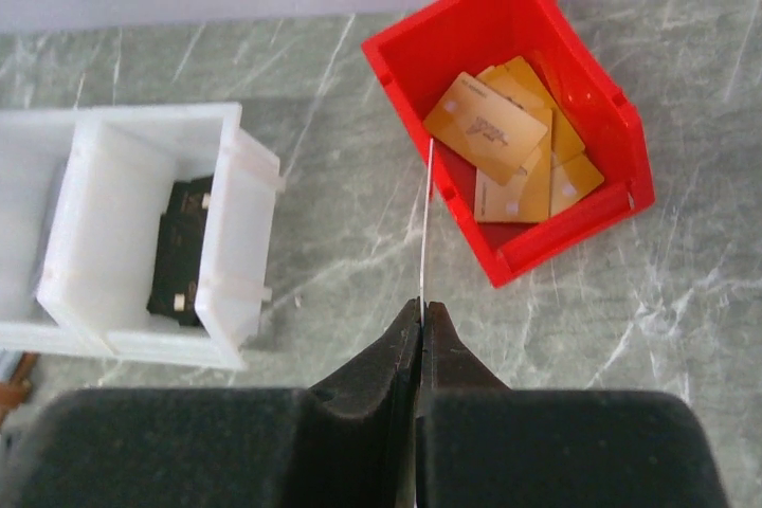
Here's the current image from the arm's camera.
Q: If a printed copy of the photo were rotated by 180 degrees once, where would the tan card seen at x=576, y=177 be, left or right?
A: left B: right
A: A
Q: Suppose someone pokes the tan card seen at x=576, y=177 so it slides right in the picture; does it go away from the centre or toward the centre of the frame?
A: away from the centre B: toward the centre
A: A
